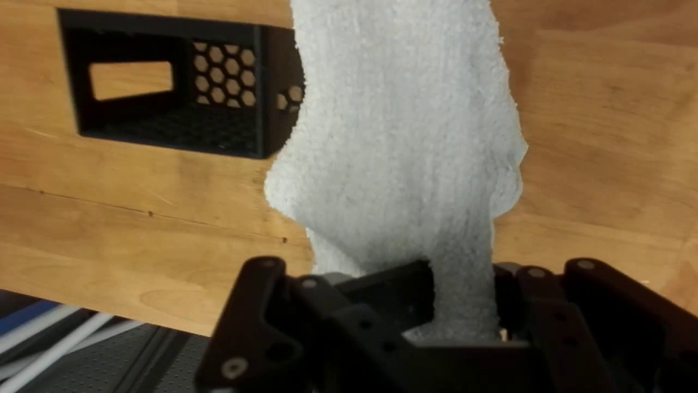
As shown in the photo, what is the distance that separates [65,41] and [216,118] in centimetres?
11.3

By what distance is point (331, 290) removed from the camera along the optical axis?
0.372ft

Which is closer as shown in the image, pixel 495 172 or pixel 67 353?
pixel 495 172

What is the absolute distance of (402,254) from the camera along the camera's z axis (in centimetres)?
15.1

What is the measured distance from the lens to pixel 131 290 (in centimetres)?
48.5

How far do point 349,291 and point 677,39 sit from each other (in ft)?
1.150

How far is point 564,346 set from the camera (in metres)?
0.084

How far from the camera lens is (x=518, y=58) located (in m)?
0.330

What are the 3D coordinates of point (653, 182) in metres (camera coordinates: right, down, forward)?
(0.261, -0.014, 0.345)

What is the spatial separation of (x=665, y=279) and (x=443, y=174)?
1.166 ft

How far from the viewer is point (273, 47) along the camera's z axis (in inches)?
10.09

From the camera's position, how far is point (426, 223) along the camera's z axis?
0.485ft

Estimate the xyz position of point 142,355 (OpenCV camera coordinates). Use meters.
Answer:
(-0.522, 0.393, 1.003)

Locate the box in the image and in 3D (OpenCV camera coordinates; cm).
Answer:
(263,99), at (-5.6, -6.4, 25.7)

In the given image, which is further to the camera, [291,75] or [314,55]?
[291,75]

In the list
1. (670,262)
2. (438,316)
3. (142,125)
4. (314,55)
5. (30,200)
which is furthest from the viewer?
(30,200)

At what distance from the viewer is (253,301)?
107 millimetres

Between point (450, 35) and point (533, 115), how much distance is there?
249 millimetres
